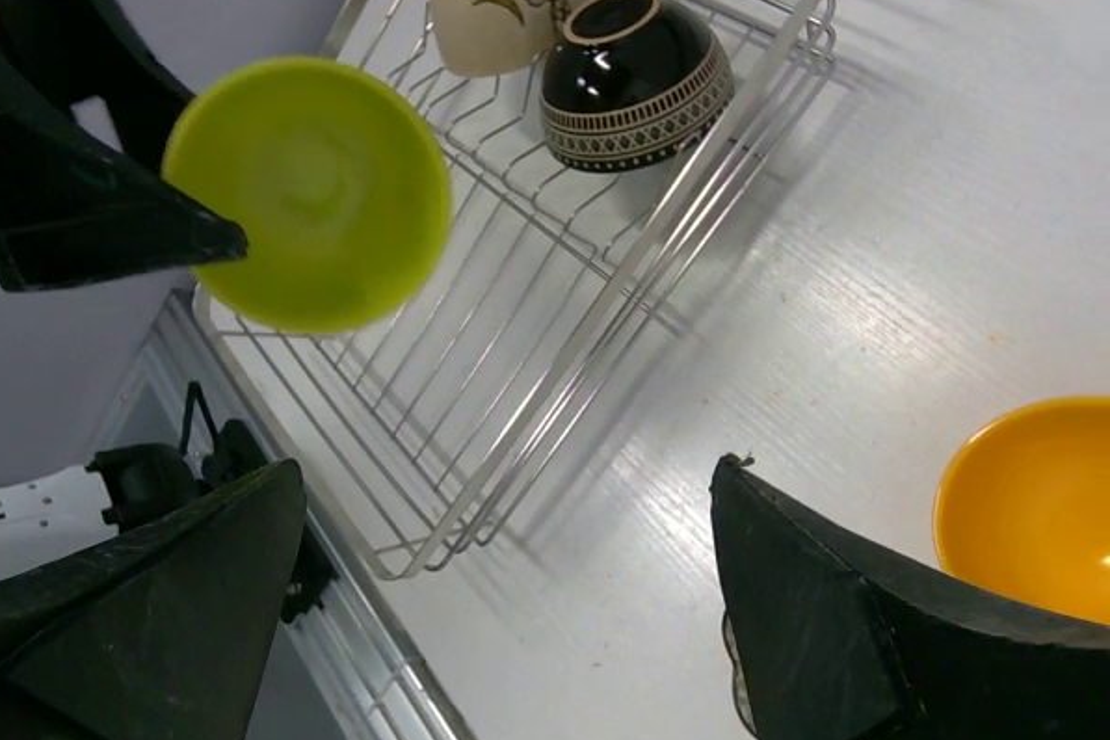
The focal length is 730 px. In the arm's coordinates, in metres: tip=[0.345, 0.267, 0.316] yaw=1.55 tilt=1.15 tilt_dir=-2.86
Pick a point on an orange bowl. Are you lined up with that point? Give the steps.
Orange bowl: pixel (1021, 514)
Going straight down, the gripper lands at: (839, 506)
Error right in the picture ≈ 0.083 m
Error up in the picture ≈ -0.005 m
Picture right, in the arm's axes = (cos(yaw), sin(yaw)) = (cos(1.55), sin(1.55)) = (0.021, 1.000)
Picture up, in the arm's axes = (-sin(yaw), cos(yaw)) = (-1.000, 0.021)
Move = error right · picture right + error up · picture up = 0.083 · (0.021, 1.000) + (-0.005) · (-1.000, 0.021) = (0.007, 0.083) m
Goal = tip + move = (0.345, 0.267) + (0.007, 0.083) = (0.352, 0.350) m
Length of the move = √(0.007² + 0.083²) = 0.083 m
Lined up (within 0.02 m)? 0.083 ≥ 0.02, so no
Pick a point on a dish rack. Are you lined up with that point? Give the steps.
Dish rack: pixel (437, 411)
Going straight down, the gripper lands at: (839, 506)
Error right in the picture ≈ -0.285 m
Error up in the picture ≈ 0.076 m
Picture right, in the arm's axes = (cos(yaw), sin(yaw)) = (cos(1.55), sin(1.55)) = (0.021, 1.000)
Picture up, in the arm's axes = (-sin(yaw), cos(yaw)) = (-1.000, 0.021)
Move = error right · picture right + error up · picture up = -0.285 · (0.021, 1.000) + 0.076 · (-1.000, 0.021) = (-0.082, -0.283) m
Goal = tip + move = (0.345, 0.267) + (-0.082, -0.283) = (0.263, -0.016) m
Length of the move = √((-0.082)² + (-0.283)²) = 0.295 m
Lined up (within 0.02 m)? 0.295 ≥ 0.02, so no
